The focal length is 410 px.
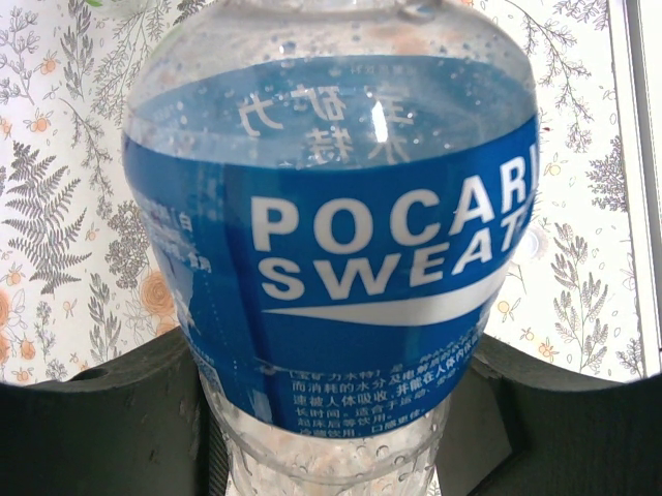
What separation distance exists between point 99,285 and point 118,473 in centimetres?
36.4

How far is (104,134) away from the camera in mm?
381

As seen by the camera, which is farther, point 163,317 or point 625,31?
point 163,317

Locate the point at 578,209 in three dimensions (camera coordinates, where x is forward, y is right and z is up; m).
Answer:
(0.291, 0.182, 0.029)

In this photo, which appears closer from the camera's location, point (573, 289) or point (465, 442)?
point (465, 442)

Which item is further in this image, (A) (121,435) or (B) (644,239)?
(B) (644,239)

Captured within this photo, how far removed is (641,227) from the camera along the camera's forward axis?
0.926 feet

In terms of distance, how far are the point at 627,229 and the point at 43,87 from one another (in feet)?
1.727

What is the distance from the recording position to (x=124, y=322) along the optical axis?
0.375m

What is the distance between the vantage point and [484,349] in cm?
9.2

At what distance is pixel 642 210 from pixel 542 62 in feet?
0.420

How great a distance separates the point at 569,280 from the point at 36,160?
0.489m

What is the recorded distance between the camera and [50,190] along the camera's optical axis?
0.395 metres

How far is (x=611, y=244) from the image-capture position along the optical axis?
0.939 ft

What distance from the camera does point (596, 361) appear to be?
0.946 feet

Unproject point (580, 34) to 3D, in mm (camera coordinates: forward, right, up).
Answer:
(290, 184, 155)

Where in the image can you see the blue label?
(331, 259)

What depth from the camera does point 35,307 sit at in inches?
15.68
